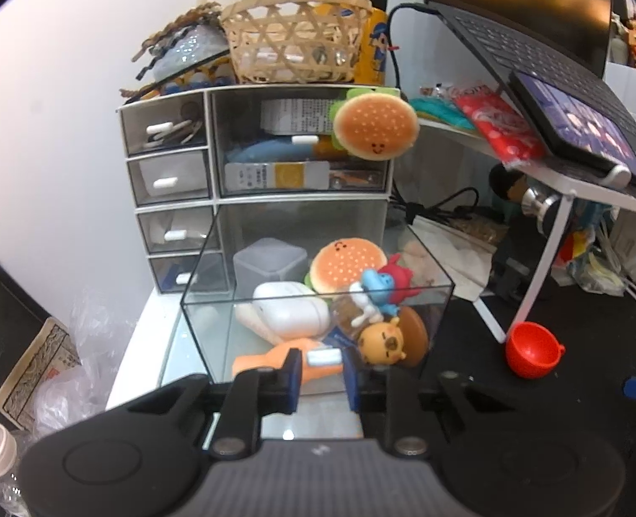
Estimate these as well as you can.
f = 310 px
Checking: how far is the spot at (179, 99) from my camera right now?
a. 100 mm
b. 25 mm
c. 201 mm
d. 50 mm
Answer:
c
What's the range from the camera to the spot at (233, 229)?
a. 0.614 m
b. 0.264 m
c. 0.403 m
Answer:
b
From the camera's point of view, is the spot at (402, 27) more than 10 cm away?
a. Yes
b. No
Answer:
a
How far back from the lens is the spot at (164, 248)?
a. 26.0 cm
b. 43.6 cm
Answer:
a
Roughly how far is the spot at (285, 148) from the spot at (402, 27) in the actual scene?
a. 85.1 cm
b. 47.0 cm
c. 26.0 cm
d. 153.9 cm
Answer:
c
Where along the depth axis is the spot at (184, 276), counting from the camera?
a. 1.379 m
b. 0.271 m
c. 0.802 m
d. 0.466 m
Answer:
b
